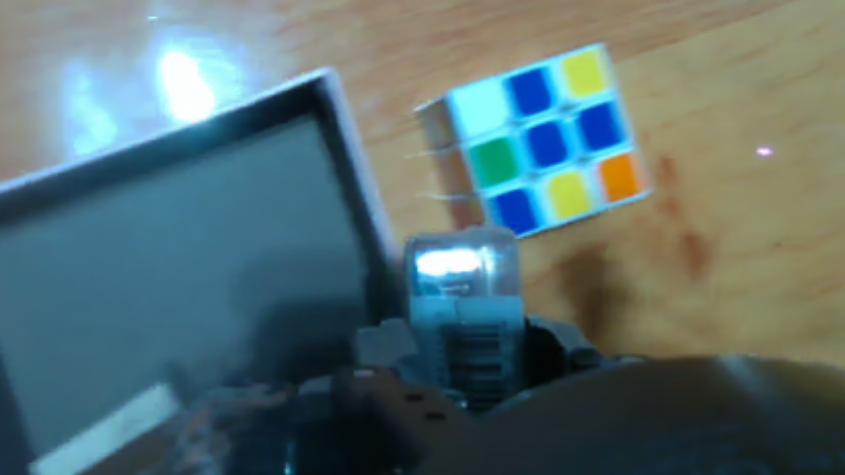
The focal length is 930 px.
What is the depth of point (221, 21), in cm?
36.8
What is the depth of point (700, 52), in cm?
38.2
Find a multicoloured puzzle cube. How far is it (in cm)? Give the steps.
Position in the image: (527, 130)
Edges: (509, 73), (559, 225)
Span in the image = √((559 - 509)² + (225 - 73)²) = 160 px
True span ≈ 5.4 cm
Depth = focal length × true span / span in the image = 930 × 5.4 / 160 = 31.4 cm
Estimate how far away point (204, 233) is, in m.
0.36
